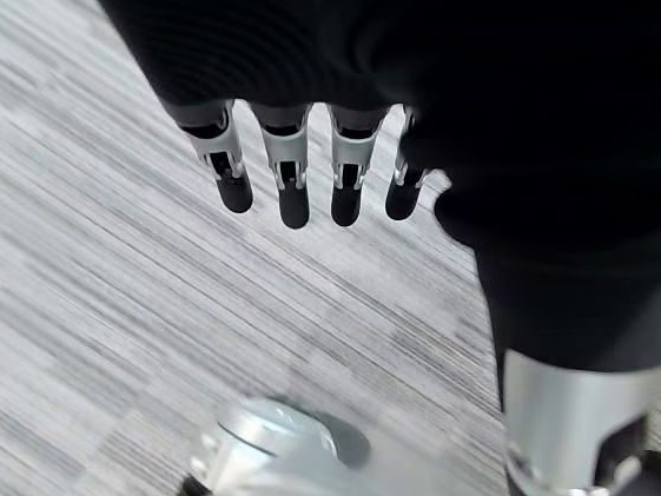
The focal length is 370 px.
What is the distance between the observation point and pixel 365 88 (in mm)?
74

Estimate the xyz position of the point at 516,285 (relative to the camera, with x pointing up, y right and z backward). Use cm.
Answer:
(-0.7, 3.5, -7.0)

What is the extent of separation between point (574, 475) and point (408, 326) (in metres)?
0.507

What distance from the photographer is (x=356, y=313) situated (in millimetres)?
568

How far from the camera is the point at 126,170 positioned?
576 millimetres

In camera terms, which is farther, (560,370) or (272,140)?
(272,140)

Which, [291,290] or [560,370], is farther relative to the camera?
[291,290]

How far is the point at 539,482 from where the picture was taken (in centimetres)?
8.2

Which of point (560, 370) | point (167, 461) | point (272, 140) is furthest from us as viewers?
point (167, 461)

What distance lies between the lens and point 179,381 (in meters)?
0.523

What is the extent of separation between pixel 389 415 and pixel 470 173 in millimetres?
548

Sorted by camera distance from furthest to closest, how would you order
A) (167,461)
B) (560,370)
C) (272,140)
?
(167,461)
(272,140)
(560,370)

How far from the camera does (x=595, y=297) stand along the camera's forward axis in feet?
0.205

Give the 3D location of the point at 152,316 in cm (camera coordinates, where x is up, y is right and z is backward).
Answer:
(-10.2, -26.6, -53.8)

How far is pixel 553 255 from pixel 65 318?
0.640 m

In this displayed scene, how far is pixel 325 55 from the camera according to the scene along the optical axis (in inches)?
2.64

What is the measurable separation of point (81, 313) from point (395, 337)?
472 mm

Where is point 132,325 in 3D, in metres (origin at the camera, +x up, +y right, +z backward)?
(-0.116, -0.294, -0.533)

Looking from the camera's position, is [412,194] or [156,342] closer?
[412,194]

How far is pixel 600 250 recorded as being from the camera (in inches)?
2.26

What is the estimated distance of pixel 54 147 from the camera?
1.877 ft

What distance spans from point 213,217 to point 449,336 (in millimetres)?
414
